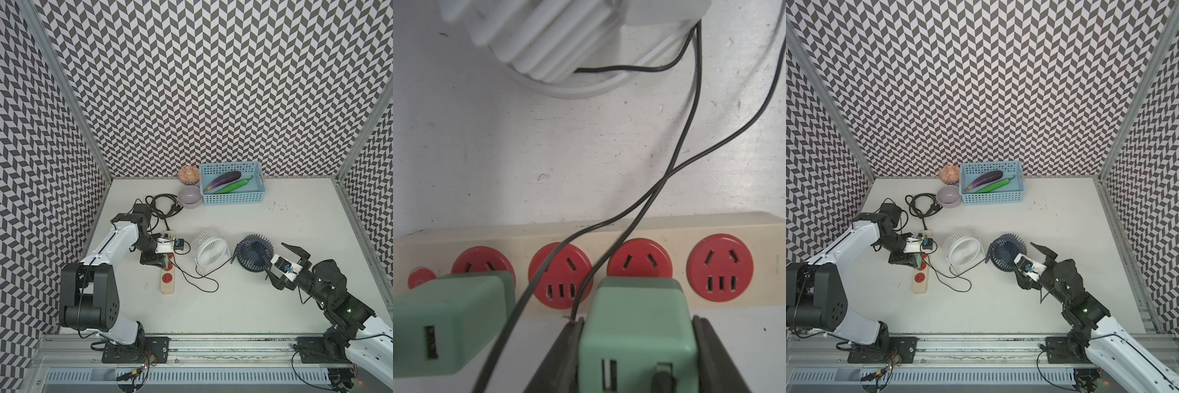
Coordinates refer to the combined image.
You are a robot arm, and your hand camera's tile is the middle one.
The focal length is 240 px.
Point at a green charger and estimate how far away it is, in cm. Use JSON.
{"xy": [639, 306], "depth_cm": 9.4}
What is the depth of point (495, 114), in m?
0.15
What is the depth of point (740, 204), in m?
0.16
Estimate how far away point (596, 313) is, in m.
0.09
